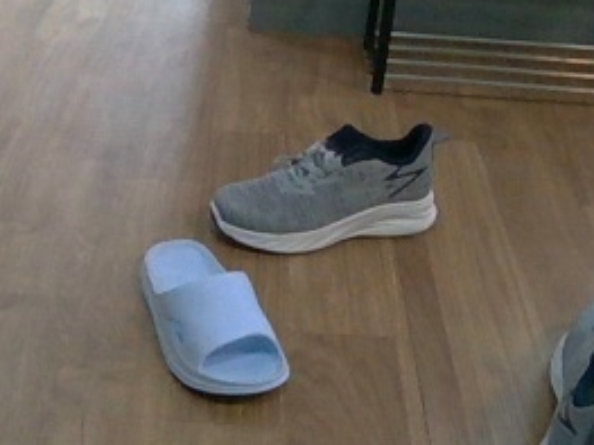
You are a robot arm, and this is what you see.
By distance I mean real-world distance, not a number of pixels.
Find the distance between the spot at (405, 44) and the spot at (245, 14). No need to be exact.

31 centimeters

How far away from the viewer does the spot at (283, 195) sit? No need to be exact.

97 centimeters

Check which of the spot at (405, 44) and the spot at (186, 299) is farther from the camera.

The spot at (405, 44)

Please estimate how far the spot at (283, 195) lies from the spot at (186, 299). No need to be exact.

20 centimeters

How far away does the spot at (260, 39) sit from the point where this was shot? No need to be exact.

151 centimeters

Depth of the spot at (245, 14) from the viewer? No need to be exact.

162 centimeters

